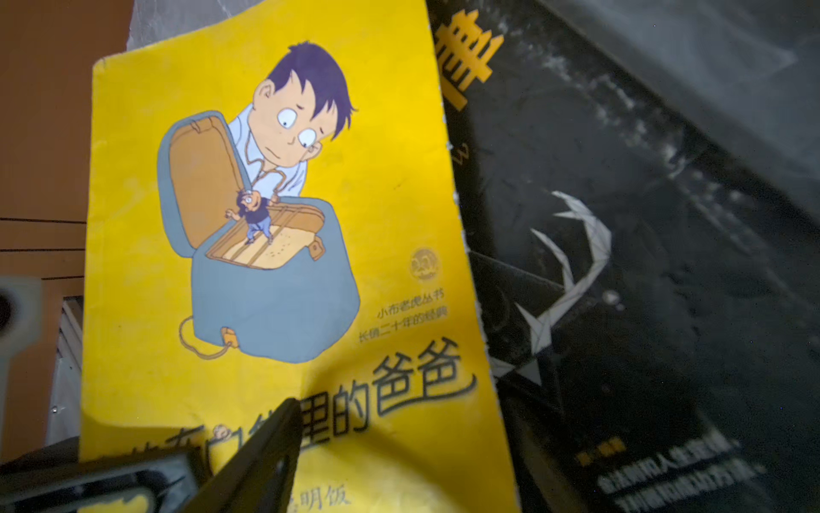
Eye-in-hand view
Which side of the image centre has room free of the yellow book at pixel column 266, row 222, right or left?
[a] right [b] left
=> a
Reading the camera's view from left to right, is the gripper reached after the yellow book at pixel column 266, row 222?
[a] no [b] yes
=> b
